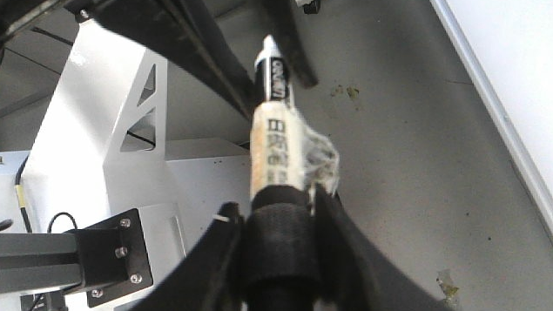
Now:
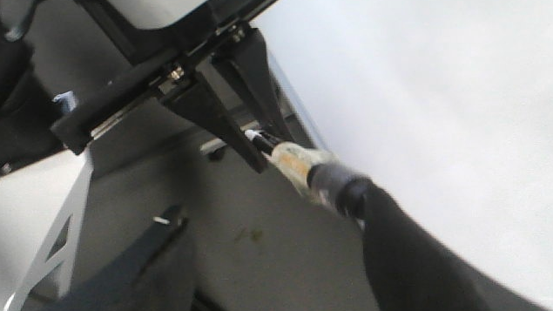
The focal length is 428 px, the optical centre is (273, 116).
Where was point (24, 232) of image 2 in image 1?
[113, 77]
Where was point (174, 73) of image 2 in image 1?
moved
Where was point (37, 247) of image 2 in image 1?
[126, 93]
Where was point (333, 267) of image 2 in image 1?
[433, 128]
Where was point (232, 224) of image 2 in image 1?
[327, 79]
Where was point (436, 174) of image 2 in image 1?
out of view
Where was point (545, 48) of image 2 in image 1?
out of view
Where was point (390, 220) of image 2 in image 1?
on the gripper
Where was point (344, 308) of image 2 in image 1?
[441, 169]
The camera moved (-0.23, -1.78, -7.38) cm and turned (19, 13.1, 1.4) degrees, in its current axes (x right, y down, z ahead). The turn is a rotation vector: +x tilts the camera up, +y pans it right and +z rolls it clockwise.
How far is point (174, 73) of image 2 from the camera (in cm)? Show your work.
Same point in image 1: it moved, so can't triangulate
Estimated depth ≈ 20.4 cm
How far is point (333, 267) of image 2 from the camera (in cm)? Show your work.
Same point in image 1: (433, 128)
Lens distortion: small
With the camera's turn undone = (433, 128) rotated by (-19, -13.1, -1.4) degrees = (336, 269)
Parallax in x = 336 - 333 = 3 px, too small to triangulate
Estimated depth ≈ 114.9 cm
